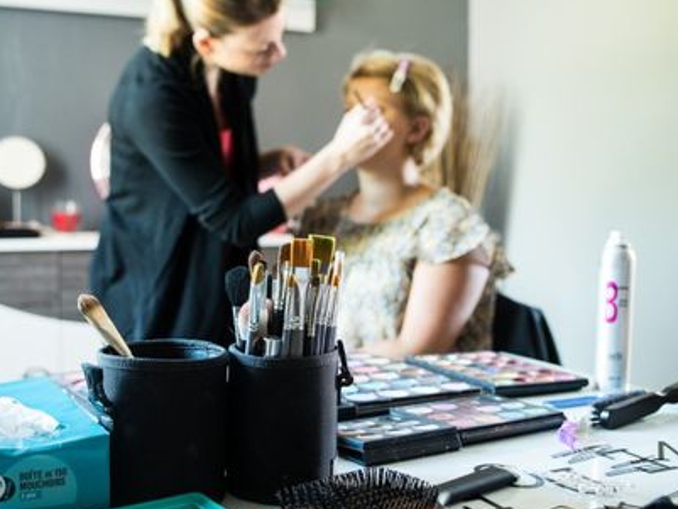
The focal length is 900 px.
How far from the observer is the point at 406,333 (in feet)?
5.87

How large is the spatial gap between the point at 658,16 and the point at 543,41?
58 centimetres

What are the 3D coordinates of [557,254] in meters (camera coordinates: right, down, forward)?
(0.80, 0.00, 3.35)

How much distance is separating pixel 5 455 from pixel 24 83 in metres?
2.70

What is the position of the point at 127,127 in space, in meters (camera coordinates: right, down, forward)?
(-0.39, -0.23, 1.65)

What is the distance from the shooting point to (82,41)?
3.23 m

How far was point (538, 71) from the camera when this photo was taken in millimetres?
3438

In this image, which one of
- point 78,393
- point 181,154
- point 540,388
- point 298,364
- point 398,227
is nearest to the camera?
point 298,364

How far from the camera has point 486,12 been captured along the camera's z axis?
3793mm

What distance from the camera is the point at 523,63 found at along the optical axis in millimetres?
3530

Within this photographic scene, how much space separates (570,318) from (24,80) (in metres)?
2.13

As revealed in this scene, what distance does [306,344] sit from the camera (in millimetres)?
838

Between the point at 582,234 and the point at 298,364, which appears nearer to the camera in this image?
the point at 298,364

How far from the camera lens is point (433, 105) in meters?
1.98

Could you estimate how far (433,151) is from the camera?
2009 millimetres

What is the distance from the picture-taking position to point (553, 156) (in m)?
3.34

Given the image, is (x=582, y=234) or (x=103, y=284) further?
(x=582, y=234)

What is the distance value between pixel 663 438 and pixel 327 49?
2.79 m

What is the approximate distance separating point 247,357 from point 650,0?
99.8 inches

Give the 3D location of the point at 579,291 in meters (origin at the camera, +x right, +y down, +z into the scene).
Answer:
(0.85, 0.13, 3.25)

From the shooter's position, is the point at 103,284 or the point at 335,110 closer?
the point at 103,284

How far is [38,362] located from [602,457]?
2222 millimetres

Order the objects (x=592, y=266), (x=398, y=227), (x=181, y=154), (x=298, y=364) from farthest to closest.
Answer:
(x=592, y=266) → (x=398, y=227) → (x=181, y=154) → (x=298, y=364)
